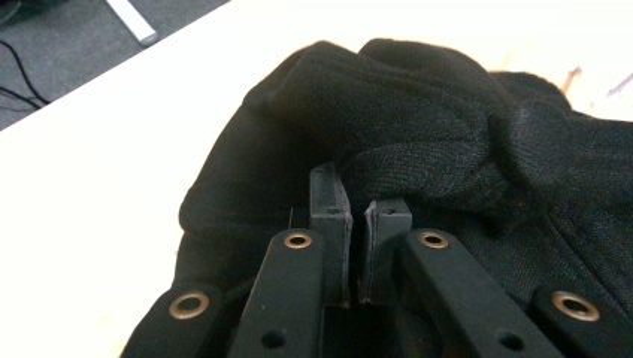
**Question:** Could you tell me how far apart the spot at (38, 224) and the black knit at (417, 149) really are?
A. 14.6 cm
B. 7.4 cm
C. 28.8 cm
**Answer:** C

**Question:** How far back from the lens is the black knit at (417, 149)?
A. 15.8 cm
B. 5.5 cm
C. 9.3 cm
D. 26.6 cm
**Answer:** C

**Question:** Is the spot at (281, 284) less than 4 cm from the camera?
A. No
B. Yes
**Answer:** A

